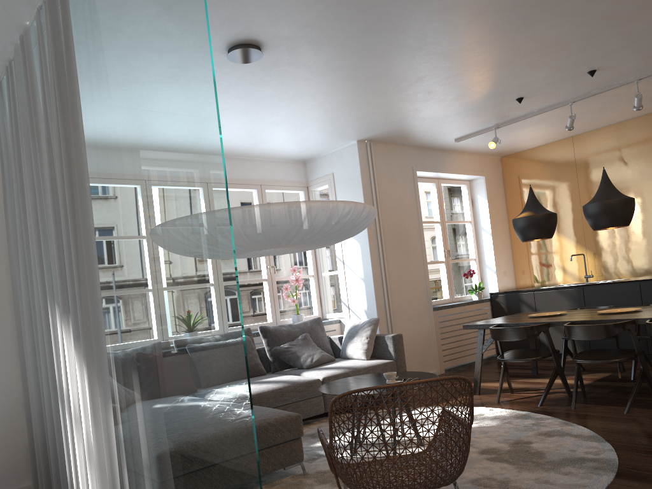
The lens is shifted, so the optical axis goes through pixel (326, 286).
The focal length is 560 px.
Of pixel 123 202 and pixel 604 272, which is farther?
pixel 604 272

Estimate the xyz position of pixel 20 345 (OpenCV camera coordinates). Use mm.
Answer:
(-2050, 393, 3773)

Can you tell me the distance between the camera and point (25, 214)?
3473 millimetres

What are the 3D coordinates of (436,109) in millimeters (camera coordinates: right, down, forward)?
(1073, -1725, 5467)

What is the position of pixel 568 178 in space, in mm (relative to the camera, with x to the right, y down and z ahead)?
(3176, -1415, 7361)

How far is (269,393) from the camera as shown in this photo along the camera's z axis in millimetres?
4575

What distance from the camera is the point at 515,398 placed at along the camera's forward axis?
16.6 ft

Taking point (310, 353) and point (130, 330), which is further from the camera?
point (310, 353)

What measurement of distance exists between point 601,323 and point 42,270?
4.01 m

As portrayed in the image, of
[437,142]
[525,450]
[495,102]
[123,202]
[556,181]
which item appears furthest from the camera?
[556,181]

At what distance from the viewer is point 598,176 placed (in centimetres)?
707

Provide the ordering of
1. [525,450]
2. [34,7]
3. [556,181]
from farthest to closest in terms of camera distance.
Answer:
[556,181] > [525,450] > [34,7]

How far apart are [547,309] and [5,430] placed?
19.3 ft

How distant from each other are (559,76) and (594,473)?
348 centimetres

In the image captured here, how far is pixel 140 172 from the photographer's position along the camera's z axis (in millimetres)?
2333

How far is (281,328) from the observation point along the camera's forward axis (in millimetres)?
5837

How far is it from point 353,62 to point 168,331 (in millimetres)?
2727

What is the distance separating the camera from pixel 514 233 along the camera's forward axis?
8.03 meters

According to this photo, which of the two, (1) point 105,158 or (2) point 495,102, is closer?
(1) point 105,158

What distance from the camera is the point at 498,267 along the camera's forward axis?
784 cm

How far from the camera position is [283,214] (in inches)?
119

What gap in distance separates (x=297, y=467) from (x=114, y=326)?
166 centimetres

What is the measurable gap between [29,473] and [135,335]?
7.12 ft
